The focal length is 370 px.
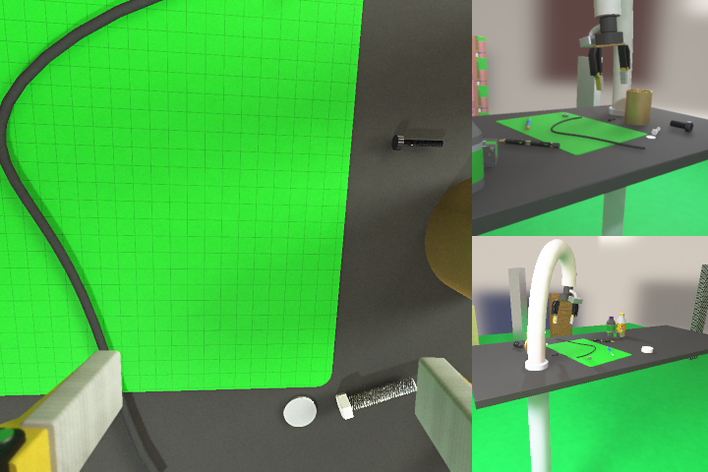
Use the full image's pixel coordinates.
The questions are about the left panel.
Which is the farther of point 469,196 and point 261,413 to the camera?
point 261,413

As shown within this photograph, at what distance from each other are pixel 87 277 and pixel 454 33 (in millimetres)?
272

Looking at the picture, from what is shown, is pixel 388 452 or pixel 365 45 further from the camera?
pixel 388 452

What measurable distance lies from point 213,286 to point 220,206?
0.052m

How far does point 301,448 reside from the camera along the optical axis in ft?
0.898

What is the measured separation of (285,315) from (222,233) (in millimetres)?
71

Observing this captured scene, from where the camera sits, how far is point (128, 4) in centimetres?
20.3

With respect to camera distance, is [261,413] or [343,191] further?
[261,413]

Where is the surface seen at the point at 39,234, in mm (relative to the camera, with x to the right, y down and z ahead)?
(-118, -1, 233)

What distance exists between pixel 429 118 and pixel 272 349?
7.20 inches

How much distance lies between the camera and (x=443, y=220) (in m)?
0.224

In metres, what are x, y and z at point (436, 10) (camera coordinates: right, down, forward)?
(0.120, -0.135, 0.213)

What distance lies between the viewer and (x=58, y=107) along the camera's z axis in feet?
0.715

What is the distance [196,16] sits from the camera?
21.0 cm

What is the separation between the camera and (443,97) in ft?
0.735

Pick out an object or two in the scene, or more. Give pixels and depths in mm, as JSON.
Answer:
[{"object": "coin", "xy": [300, 411], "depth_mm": 265}, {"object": "bolt", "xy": [372, 396], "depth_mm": 254}]

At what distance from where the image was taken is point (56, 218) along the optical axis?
231 millimetres

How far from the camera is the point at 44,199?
22.8 cm
